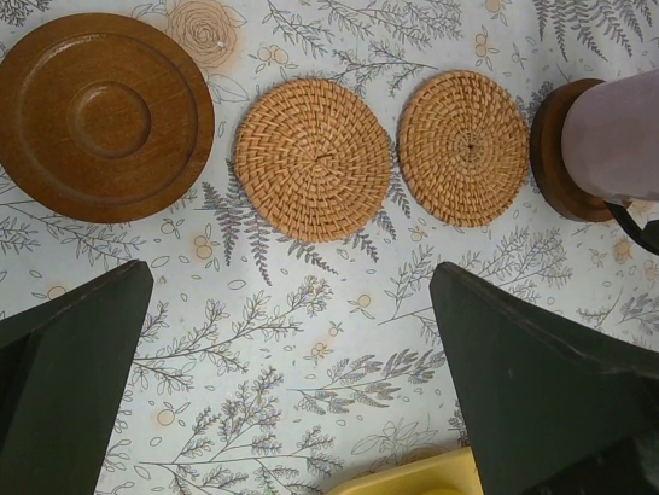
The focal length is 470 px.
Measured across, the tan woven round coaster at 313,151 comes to 9.4 centimetres.
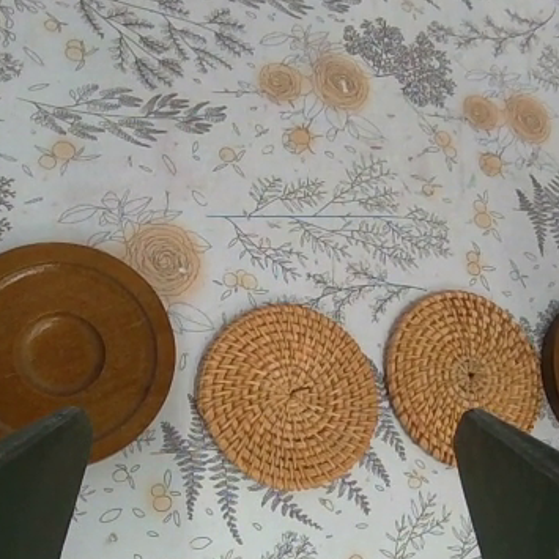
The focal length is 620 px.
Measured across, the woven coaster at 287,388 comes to 9.4 centimetres.
